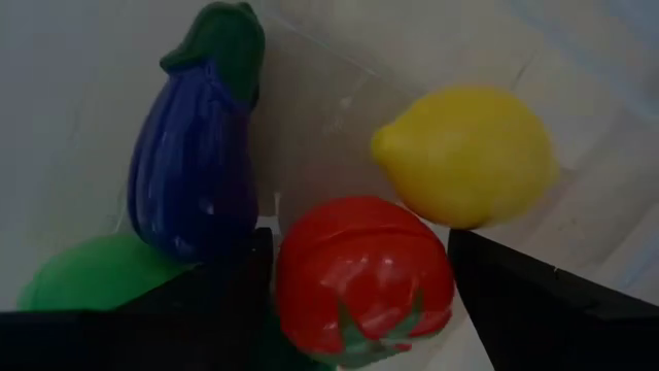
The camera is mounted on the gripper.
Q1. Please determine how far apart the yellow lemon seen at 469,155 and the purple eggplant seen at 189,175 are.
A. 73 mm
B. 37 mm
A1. A

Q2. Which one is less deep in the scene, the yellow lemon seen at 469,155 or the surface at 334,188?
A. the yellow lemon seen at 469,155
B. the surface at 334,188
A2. A

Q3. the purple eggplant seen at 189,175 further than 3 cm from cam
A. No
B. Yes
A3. B

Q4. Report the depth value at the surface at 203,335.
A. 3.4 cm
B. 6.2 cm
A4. B

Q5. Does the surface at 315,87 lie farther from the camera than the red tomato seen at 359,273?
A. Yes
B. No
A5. A

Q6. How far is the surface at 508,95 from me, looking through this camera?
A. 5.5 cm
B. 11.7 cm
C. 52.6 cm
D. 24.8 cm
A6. B

